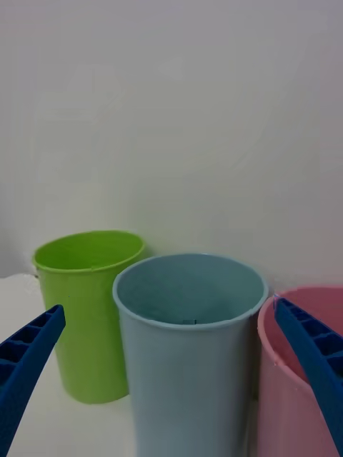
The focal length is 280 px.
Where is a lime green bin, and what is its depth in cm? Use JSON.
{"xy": [89, 354], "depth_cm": 38.6}
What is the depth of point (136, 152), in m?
0.439
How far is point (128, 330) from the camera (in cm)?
26.7
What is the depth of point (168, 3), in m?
0.340
